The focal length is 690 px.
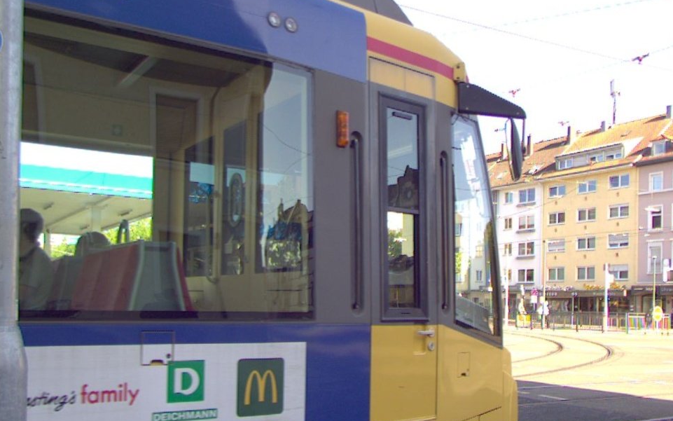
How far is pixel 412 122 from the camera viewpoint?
4632mm

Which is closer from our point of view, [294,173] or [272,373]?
[272,373]

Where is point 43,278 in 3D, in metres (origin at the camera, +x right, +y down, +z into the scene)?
(-1.26, 0.28, 2.88)

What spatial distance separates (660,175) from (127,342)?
223 feet

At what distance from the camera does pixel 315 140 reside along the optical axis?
12.3ft

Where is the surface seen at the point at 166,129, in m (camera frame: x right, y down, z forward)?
(-1.34, -0.60, 5.44)

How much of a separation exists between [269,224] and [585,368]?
1207 cm

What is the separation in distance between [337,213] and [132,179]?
7.89 ft

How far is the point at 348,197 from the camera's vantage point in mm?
3833

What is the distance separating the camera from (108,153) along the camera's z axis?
5586 mm

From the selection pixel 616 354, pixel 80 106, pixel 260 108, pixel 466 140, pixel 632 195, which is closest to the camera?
pixel 260 108

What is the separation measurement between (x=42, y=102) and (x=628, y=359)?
14928 millimetres

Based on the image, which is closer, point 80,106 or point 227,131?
point 227,131

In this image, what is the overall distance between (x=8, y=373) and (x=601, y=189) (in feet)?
234

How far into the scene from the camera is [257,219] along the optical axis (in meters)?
3.47

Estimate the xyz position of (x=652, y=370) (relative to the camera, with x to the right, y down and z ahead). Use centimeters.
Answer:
(613, 301, 1356)

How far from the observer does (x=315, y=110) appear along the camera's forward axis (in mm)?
3767

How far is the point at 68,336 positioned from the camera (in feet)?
9.25

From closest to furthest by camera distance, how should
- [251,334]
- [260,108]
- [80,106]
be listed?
[251,334] < [260,108] < [80,106]

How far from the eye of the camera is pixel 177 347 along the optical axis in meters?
3.07

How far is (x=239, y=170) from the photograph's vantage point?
3341mm

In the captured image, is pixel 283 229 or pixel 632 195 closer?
pixel 283 229

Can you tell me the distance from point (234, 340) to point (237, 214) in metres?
0.59
